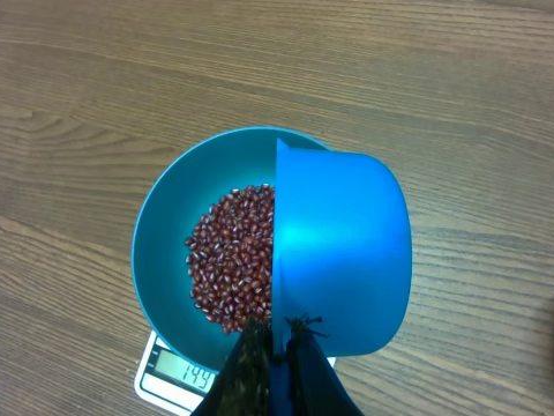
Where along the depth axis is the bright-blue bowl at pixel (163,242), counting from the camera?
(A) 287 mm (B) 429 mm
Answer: A
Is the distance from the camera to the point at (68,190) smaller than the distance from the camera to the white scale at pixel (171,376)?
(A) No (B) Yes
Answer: A
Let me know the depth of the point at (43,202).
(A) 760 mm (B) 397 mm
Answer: B
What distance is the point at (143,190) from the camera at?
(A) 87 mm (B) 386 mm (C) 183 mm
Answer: B
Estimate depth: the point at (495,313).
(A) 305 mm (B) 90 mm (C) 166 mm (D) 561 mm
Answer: A
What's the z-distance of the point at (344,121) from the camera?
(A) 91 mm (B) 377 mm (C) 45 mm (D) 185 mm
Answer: B
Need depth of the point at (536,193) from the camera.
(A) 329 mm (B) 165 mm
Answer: A
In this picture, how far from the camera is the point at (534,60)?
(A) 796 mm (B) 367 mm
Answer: B
